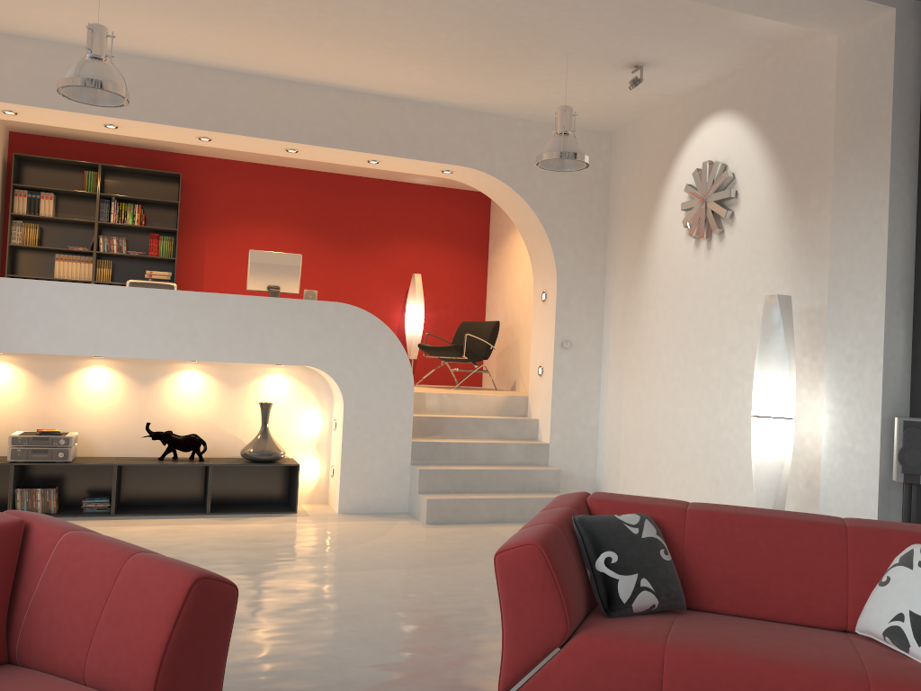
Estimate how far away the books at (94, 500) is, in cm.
614.6
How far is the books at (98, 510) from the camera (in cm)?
614.8
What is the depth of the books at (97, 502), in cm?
614.2
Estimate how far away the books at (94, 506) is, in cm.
614.7
